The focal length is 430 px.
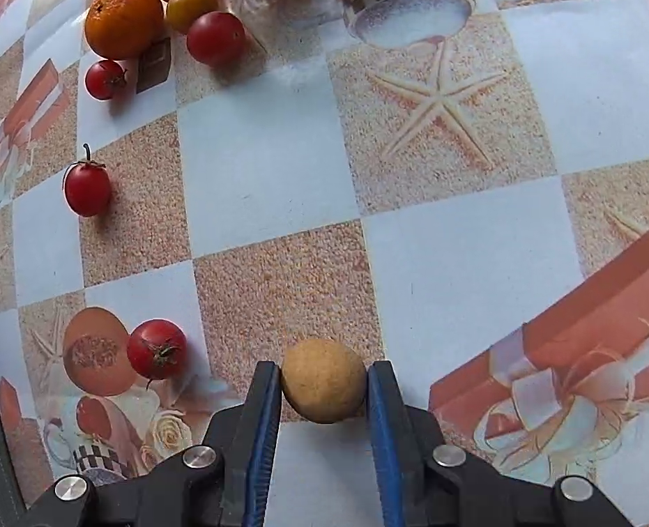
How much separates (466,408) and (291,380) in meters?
0.056

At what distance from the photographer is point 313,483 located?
0.139 m

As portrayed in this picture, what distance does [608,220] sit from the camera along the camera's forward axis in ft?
0.368

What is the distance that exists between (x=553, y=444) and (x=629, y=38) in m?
0.142

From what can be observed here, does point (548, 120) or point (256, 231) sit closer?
point (548, 120)

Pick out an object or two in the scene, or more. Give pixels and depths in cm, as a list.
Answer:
- tan round fruit (323, 380): 11.2 cm
- stemmed tomato (156, 348): 14.3 cm

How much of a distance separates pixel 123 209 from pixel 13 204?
10.1 centimetres

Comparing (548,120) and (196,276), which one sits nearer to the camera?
(548,120)

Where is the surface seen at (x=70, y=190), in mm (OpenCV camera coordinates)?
(-108, -31, 159)

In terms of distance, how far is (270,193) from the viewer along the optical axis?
0.148 metres

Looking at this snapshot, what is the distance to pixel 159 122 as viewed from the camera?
166 millimetres

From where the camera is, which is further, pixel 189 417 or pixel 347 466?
pixel 189 417

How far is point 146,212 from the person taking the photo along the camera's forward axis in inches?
6.53

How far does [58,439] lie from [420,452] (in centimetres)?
20.1

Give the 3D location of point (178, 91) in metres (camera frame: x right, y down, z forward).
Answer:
(-0.062, -0.073, 0.164)

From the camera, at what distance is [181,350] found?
0.496 ft

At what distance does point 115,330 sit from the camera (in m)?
0.169

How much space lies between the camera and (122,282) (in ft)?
0.554
